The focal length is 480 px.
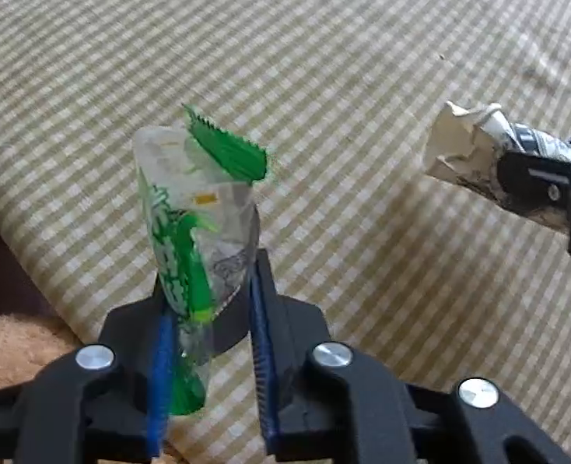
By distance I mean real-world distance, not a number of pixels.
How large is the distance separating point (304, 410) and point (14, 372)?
0.144 metres

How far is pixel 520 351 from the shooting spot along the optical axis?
0.214 metres

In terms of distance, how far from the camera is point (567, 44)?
0.295 m

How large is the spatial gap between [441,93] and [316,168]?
0.094 meters

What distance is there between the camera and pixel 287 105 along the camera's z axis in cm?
24.6

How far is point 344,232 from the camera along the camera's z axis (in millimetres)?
225

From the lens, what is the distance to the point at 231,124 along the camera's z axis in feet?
0.773

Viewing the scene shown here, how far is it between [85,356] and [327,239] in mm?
155

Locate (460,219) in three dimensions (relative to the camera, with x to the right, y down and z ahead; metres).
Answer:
(0.090, -0.004, 0.235)

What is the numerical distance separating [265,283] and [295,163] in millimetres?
135

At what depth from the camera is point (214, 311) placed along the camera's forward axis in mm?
102

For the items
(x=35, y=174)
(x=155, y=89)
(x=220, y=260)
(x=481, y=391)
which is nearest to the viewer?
(x=481, y=391)

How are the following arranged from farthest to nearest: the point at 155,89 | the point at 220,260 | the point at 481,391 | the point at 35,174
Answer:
the point at 155,89 → the point at 35,174 → the point at 220,260 → the point at 481,391

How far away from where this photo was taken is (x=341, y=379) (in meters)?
0.079

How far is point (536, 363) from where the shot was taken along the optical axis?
21.3 centimetres

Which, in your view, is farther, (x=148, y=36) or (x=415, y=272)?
(x=148, y=36)

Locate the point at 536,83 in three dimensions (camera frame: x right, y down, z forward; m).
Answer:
(0.170, -0.089, 0.276)

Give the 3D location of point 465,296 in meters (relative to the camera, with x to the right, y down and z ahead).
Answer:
(0.088, 0.034, 0.221)

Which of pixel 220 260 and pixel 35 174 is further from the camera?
pixel 35 174

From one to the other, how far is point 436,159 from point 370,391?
16.4 centimetres

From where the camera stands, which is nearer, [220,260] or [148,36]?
[220,260]

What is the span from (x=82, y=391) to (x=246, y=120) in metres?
0.187

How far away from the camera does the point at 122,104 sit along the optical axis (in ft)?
0.767
